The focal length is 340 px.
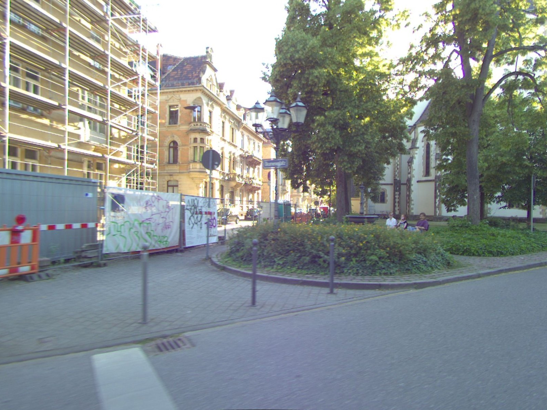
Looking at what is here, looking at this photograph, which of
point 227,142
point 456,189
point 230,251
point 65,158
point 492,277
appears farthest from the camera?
point 227,142

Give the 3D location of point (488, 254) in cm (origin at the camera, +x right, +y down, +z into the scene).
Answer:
(708, 156, 1133)

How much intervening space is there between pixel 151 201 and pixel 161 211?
0.52m

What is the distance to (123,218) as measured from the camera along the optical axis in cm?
906

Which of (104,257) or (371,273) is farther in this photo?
(104,257)

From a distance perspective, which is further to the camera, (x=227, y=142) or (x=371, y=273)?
(x=227, y=142)

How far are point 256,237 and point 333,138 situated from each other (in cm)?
717

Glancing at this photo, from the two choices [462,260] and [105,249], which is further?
[462,260]

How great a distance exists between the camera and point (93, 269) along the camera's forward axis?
7.88 m

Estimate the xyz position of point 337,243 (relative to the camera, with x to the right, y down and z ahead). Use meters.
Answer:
(1.52, 0.88, 8.09)

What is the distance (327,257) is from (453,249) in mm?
7123

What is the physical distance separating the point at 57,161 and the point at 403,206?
43.3 meters

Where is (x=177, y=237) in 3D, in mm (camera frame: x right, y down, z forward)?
(-3374, 1117, 11690)

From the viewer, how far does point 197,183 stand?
115 feet

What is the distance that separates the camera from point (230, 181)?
44044 mm

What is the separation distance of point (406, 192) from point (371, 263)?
131 feet

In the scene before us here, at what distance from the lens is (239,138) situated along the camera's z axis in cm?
5020

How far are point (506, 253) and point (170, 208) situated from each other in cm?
1145

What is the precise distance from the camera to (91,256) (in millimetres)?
8218

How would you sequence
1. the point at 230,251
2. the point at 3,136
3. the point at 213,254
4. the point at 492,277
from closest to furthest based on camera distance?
1. the point at 492,277
2. the point at 230,251
3. the point at 213,254
4. the point at 3,136

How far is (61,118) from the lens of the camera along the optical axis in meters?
18.7

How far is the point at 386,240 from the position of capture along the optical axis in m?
8.12

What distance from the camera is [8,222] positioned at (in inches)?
284
